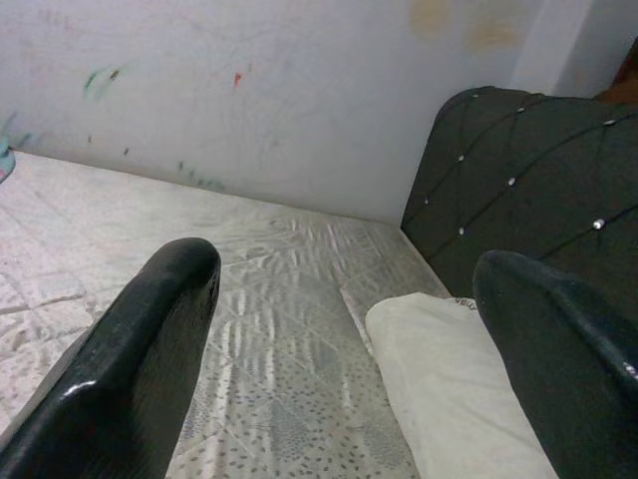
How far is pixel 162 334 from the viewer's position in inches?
2.63

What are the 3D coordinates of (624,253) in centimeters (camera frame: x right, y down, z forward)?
(47.0, 2.6, 63.3)

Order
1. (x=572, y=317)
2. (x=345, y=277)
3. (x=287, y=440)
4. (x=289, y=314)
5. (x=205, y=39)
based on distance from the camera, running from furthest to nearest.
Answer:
(x=205, y=39), (x=345, y=277), (x=289, y=314), (x=287, y=440), (x=572, y=317)

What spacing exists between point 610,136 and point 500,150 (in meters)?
0.265

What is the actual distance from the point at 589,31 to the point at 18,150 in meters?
1.707

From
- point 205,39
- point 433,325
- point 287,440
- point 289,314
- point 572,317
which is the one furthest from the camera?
point 205,39

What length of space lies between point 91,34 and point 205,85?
0.343 meters

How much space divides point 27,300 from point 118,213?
0.407m

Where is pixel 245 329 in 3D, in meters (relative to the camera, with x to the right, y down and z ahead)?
(-0.143, 0.168, 0.738)

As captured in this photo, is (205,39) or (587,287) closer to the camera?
(587,287)

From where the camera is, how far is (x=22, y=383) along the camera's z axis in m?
0.524

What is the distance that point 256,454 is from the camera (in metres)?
0.516

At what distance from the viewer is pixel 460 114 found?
3.963 feet

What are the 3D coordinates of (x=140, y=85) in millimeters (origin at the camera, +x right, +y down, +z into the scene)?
(-568, -469, 1242)

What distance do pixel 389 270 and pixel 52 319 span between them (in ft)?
2.567

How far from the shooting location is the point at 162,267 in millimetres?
80

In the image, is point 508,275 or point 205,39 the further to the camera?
point 205,39

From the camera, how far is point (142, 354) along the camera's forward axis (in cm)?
6.1

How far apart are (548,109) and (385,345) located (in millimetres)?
640

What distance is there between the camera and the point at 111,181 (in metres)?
1.212

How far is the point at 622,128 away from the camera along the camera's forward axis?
713mm

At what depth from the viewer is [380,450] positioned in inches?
22.74
